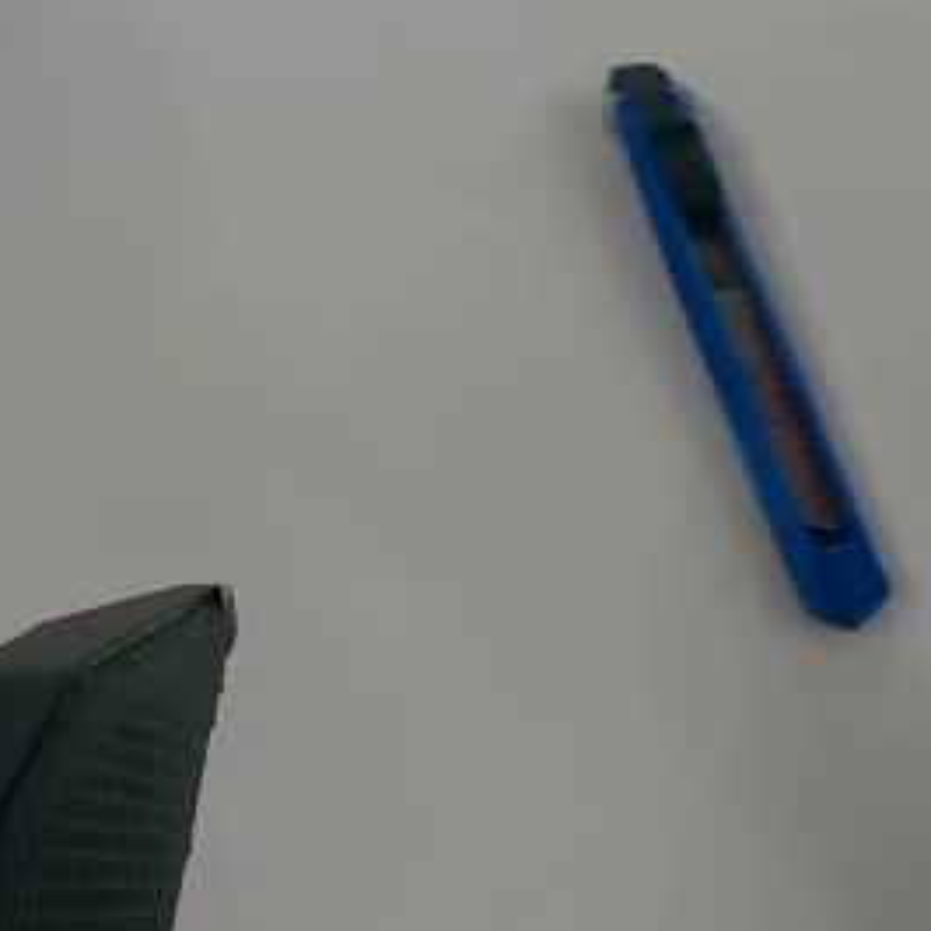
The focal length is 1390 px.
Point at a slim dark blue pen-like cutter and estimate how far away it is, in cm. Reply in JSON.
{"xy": [799, 481], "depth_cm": 18.6}
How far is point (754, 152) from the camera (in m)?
0.224
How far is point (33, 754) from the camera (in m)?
0.068
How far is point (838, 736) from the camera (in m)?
0.163
